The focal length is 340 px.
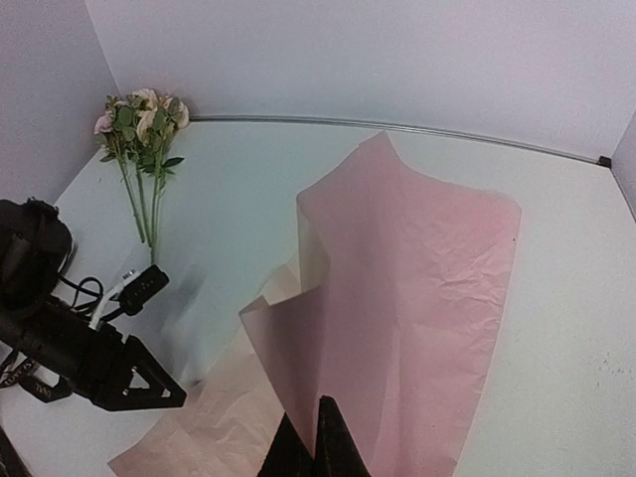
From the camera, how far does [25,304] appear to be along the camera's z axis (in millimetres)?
190

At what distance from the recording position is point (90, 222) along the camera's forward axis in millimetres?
517

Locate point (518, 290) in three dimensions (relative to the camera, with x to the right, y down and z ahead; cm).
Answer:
(25.8, 6.4, 37.0)

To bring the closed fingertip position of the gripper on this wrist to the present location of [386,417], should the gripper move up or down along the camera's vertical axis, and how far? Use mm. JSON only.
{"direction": "down", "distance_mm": 106}

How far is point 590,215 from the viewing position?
43.2cm

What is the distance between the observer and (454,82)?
0.537 m

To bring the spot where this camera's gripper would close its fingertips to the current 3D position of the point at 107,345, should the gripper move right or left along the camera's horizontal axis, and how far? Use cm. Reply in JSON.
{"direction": "left", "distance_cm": 17.1}

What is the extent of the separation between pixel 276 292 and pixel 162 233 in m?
0.212

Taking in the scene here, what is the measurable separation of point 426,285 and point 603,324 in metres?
0.261

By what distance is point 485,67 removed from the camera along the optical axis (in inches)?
19.52

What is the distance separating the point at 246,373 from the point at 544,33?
670 millimetres

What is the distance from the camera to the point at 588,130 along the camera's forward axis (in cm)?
50.6

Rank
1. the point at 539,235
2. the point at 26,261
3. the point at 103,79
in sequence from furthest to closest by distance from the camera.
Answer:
the point at 103,79, the point at 539,235, the point at 26,261

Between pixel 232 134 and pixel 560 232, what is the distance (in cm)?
60.0

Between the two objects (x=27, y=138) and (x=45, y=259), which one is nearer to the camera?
(x=45, y=259)

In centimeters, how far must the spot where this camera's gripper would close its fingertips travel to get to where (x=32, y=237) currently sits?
22.0

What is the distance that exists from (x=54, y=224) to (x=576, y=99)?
0.783 meters

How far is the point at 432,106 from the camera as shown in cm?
58.9

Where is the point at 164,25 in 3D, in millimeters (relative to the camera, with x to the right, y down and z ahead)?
(-301, -440, 567)

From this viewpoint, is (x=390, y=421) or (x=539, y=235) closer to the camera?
(x=390, y=421)

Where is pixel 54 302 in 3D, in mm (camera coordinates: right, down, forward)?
(-218, 54, 232)

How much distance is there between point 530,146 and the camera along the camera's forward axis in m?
0.567

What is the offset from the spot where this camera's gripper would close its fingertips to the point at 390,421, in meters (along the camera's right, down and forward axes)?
(0.068, 0.110, 0.174)

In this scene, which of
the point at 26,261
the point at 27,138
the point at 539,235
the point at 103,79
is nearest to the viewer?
the point at 26,261

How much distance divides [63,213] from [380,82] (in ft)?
2.147

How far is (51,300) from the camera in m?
0.230
